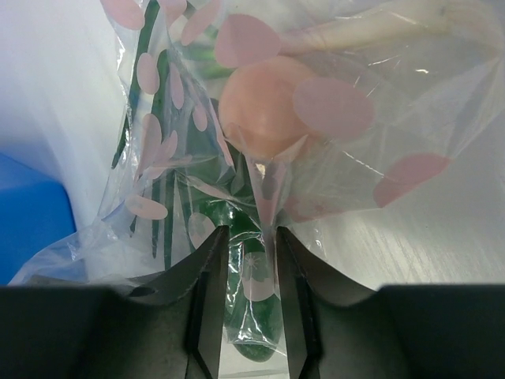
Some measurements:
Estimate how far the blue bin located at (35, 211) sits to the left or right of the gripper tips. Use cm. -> left by 26.4 centimeters
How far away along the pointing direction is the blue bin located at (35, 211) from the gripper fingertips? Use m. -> 0.141 meters
